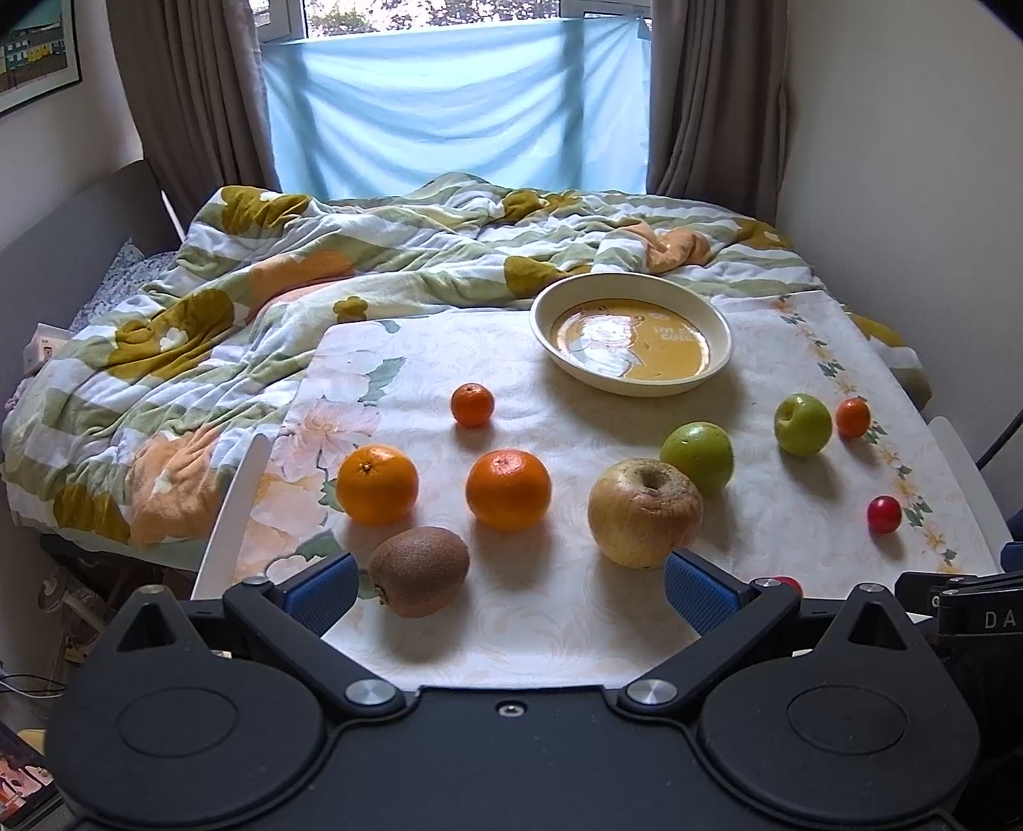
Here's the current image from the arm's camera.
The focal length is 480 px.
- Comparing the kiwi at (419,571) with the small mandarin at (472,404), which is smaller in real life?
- The small mandarin
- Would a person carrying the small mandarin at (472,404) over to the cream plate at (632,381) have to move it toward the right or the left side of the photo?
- Right
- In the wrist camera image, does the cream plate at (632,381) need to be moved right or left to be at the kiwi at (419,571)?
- Left
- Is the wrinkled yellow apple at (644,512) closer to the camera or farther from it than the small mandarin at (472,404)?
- Closer
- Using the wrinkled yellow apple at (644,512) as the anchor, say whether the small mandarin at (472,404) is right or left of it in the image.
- Left
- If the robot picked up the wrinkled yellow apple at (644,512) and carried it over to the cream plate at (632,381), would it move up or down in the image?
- Up
